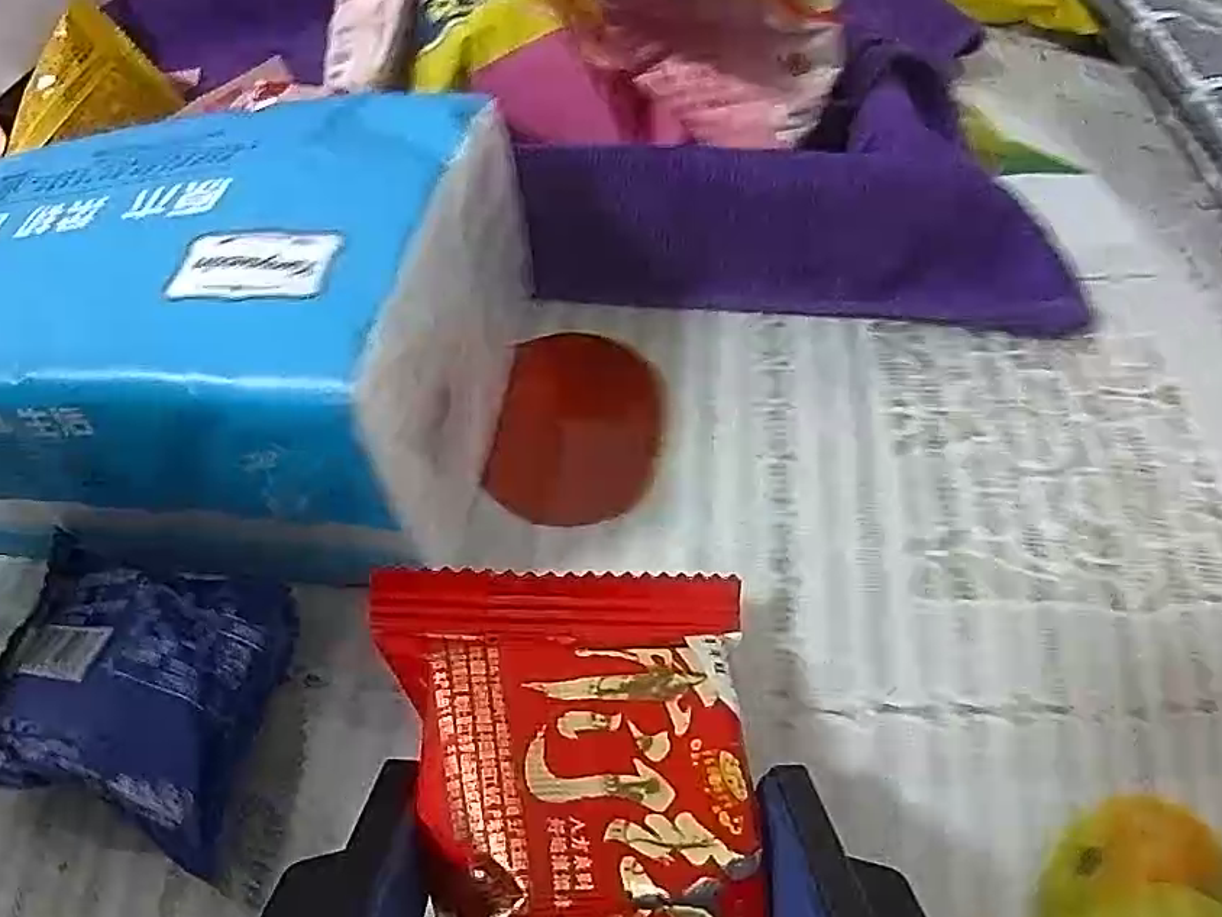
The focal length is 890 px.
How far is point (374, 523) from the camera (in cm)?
13.4
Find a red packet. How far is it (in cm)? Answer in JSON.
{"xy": [594, 822], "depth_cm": 10.0}
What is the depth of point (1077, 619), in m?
0.143
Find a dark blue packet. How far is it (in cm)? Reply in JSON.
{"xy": [128, 703], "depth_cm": 12.6}
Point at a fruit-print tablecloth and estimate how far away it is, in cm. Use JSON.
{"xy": [1085, 590], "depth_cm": 14.6}
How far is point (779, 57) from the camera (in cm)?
18.1
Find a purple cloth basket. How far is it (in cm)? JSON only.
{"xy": [797, 228], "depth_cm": 17.8}
